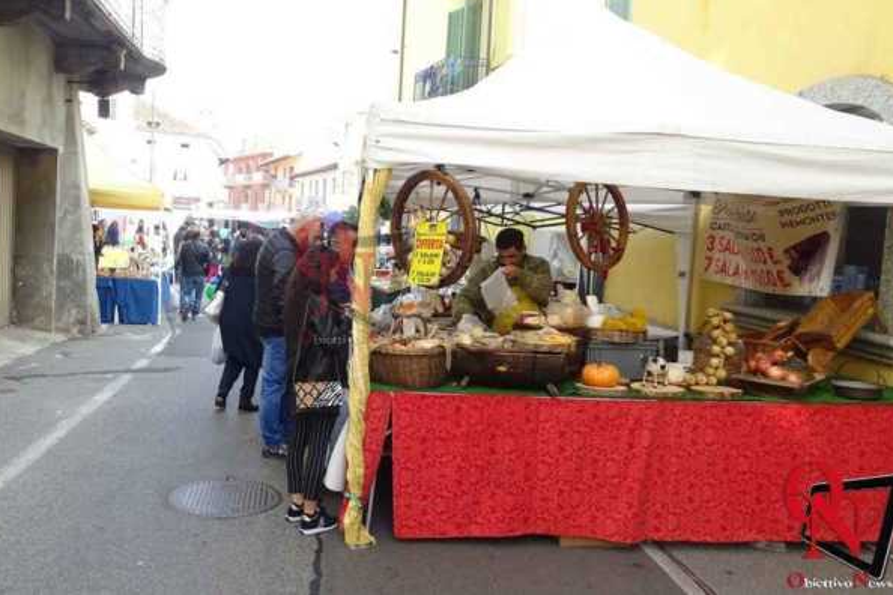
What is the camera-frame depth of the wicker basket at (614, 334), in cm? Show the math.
Opposite edges: (589, 335), (646, 337)
Actual size parallel to the image plane ≈ 36.7 cm
Apparent size = √((646 − 589)² + (337 − 335)²) = 57 px
Focal length ≈ 810 px
Distance from the camera = focal length × actual size / apparent size = 810 × 36.7 / 57 = 521.5 cm
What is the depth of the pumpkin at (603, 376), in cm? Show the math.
Opposite edges: (580, 375), (621, 375)
Actual size parallel to the image plane ≈ 24.0 cm
Apparent size = 621 − 580 = 41 px
Distance from the camera = focal length × actual size / apparent size = 810 × 24.0 / 41 = 474.1 cm
